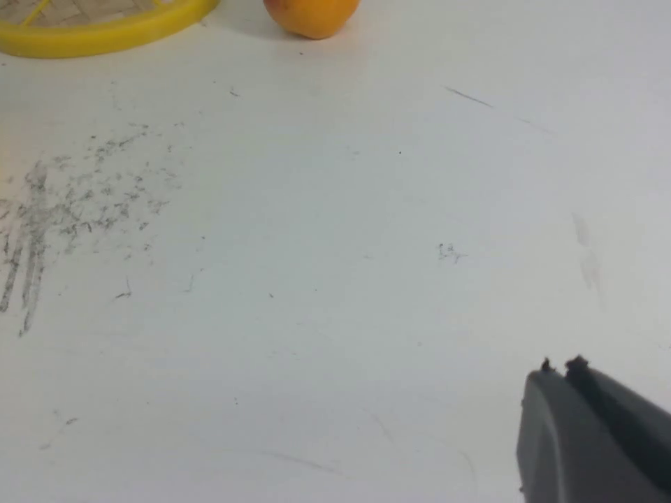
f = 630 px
[INFO] point [302, 201] observed depth (cm): 35.8
[INFO] nearer of point [607, 183] and point [234, 114]: point [607, 183]
[INFO] point [97, 317] camera range (cm): 30.0
[INFO] farther of point [446, 47] and point [184, 263]: point [446, 47]
